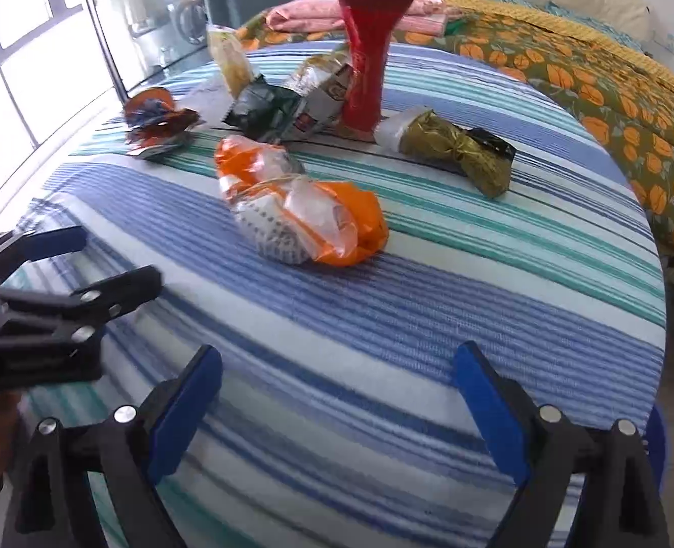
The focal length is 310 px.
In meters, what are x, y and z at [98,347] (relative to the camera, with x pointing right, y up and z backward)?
(-0.085, -0.027, -0.085)

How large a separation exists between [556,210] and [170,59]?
3.010 metres

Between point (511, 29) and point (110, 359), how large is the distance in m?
0.898

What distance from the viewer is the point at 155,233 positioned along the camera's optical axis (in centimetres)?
17.2

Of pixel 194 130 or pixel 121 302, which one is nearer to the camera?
pixel 121 302

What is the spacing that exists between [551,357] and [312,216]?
121mm

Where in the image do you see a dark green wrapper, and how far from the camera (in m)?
(267,107), 0.191 m

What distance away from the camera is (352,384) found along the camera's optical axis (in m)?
0.113

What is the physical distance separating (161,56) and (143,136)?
2.841 m

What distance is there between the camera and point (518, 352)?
0.369ft

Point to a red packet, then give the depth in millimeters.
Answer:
(368, 51), 139 millimeters

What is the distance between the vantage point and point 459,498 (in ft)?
0.271

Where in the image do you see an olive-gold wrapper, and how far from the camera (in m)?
(457,150), 0.165 m

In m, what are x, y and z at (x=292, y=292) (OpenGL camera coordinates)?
(-0.020, -0.009, -0.139)

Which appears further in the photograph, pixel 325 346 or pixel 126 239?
pixel 126 239

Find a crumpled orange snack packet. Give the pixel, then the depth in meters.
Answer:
(158,120), 0.213 meters

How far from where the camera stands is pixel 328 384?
114 millimetres

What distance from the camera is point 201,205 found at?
184mm

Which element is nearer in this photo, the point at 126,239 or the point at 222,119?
the point at 126,239

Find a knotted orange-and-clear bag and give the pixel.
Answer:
[302,206]

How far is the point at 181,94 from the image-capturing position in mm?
337

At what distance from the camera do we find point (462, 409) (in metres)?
0.102
